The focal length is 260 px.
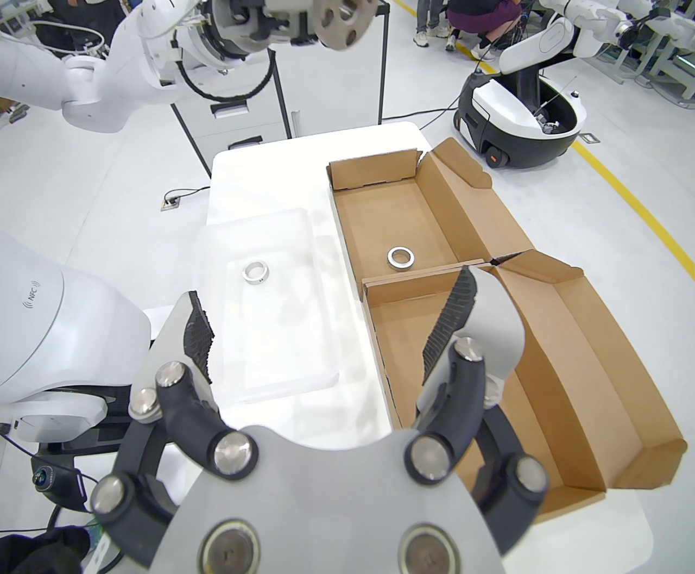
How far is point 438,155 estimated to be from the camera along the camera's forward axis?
0.601 m

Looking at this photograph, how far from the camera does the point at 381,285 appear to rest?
0.409m

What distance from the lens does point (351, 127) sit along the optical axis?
1.029 meters

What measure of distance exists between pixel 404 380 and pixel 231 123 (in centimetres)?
104.0

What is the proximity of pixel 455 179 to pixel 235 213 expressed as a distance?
1.687 ft

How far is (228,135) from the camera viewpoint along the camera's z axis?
989 mm

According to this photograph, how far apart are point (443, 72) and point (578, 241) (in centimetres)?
203.6

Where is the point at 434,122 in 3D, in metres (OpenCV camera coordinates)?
(0.754, -1.170, 1.928)

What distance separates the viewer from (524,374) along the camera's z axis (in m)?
0.370

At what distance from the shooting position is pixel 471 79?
5.111 ft

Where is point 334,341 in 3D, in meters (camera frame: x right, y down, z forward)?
(-0.001, 0.107, 0.435)

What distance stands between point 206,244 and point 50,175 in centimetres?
249.7

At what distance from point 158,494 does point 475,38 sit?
13.052 ft

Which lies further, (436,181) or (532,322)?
(436,181)

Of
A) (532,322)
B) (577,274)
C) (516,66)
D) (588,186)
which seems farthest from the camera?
(588,186)

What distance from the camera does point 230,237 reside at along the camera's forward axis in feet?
1.732

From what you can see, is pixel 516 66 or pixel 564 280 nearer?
pixel 564 280

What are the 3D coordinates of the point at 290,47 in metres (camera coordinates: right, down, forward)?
(-0.134, -0.715, 0.789)

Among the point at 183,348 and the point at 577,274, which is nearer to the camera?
the point at 183,348

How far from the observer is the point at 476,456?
334 millimetres

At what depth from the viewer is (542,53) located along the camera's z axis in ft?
3.957

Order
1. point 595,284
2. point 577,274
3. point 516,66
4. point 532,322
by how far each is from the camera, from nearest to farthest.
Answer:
point 532,322 → point 577,274 → point 595,284 → point 516,66

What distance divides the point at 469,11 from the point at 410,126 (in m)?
2.551
